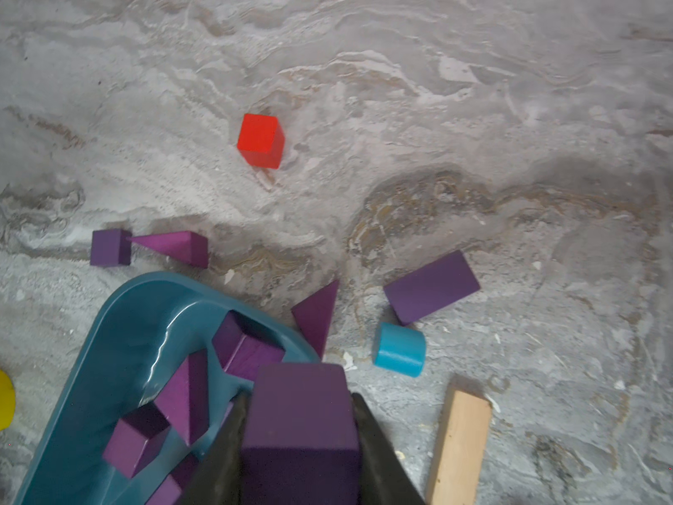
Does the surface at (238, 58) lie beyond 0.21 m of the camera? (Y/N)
Y

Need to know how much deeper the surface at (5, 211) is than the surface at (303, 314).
0.057 m

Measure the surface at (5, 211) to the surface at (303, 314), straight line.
0.345 m

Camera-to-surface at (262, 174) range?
0.250 m

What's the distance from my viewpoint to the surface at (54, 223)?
0.254 m

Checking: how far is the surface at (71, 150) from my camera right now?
0.265 m

